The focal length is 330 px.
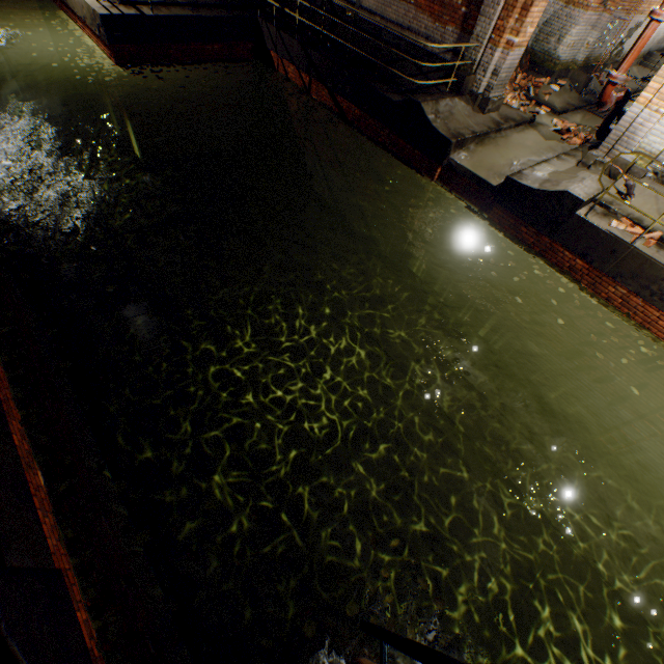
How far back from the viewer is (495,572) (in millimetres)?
7477

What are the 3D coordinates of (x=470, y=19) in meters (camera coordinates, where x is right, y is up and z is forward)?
(3.67, 8.29, 8.80)

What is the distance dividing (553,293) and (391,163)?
5499 mm

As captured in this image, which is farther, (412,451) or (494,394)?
(494,394)

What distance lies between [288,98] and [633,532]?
16670mm

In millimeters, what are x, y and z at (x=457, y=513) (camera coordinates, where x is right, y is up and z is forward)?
(3080, -4460, 8180)

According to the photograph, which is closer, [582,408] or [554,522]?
[554,522]

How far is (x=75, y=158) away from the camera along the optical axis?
13406mm

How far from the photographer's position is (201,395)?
8.55 meters

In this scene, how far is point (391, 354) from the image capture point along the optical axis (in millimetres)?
10320

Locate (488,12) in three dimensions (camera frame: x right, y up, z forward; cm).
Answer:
(390, 797, 829)

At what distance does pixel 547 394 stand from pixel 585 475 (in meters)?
2.16

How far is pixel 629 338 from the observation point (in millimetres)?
7242

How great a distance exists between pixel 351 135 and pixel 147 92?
282 inches

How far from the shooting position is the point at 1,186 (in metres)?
11.1

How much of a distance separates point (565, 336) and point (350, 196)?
8120 mm

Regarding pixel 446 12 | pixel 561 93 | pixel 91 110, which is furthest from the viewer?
pixel 91 110

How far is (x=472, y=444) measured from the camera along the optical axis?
912 centimetres

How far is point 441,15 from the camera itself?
30.4 ft

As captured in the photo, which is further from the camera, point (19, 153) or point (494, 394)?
point (19, 153)

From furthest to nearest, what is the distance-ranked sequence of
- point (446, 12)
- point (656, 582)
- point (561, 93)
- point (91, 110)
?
1. point (91, 110)
2. point (561, 93)
3. point (446, 12)
4. point (656, 582)

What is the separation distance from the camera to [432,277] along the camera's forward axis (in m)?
11.0

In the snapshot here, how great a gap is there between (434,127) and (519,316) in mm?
5427
